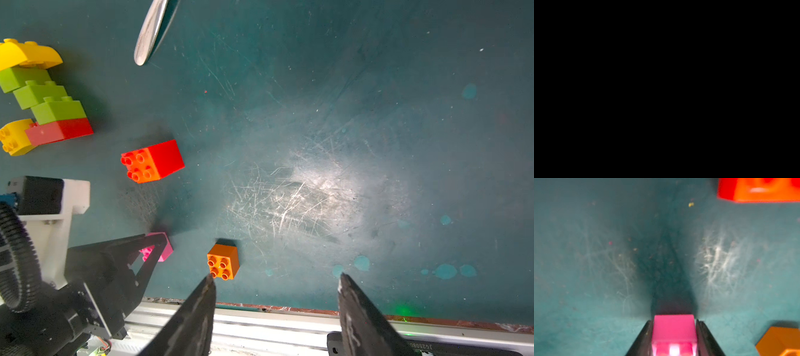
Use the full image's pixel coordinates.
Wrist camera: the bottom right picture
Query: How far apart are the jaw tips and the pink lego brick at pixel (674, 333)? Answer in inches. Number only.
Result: 0.4
